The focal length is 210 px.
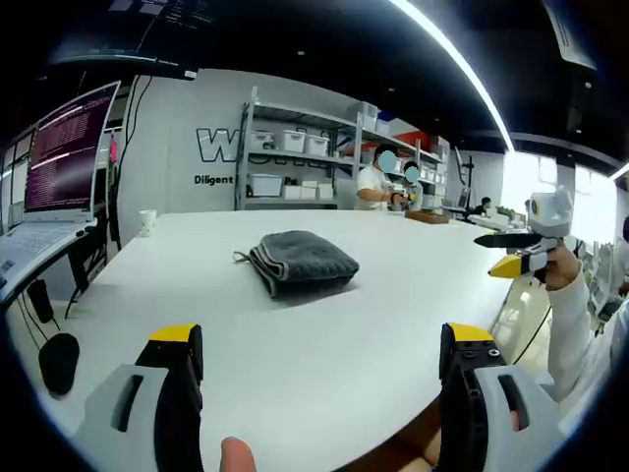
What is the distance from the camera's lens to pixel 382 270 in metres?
0.48

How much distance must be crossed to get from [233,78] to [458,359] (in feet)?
10.76

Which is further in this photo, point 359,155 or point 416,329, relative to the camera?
point 359,155

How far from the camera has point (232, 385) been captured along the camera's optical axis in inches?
6.04

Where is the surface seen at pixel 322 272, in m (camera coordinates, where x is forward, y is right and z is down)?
(0.351, 0.007, 0.065)

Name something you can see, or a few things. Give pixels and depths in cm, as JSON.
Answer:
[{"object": "folded grey towel", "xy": [303, 261], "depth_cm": 34.0}, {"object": "white table", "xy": [324, 324], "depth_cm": 27.5}]

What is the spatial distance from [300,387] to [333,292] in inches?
8.35

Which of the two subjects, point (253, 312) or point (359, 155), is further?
point (359, 155)

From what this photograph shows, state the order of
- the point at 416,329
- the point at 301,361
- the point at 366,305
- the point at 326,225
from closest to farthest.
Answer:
the point at 301,361, the point at 416,329, the point at 366,305, the point at 326,225

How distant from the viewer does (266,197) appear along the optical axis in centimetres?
252.8

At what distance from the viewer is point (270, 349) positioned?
0.710ft

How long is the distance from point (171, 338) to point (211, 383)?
127 millimetres

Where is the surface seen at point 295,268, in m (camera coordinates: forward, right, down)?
(0.321, -0.036, 0.053)

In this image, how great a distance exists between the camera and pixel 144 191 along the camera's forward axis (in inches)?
75.77

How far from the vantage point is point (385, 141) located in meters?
3.15

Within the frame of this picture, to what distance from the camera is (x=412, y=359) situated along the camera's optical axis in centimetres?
20.4

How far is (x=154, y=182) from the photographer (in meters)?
1.98

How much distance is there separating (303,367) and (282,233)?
13.04 inches
